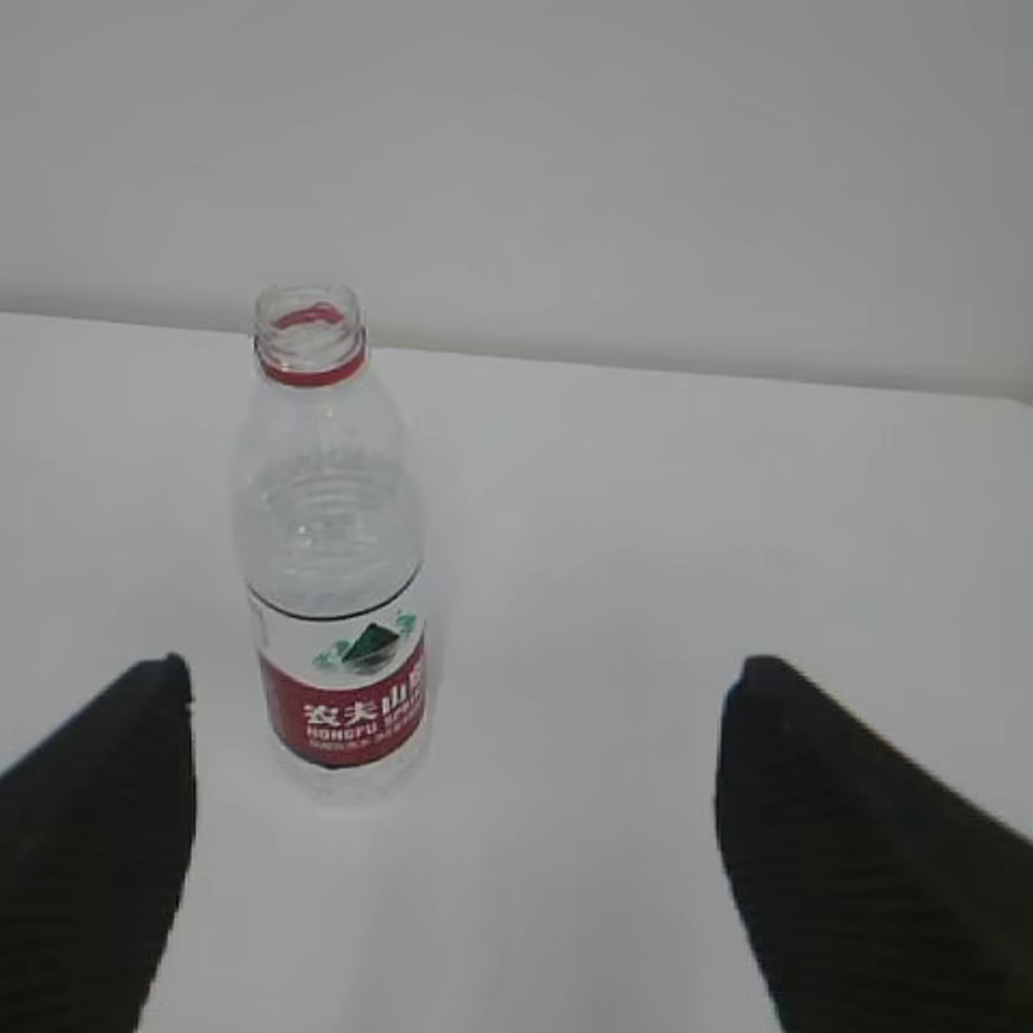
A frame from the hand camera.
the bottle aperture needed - 5.8 cm
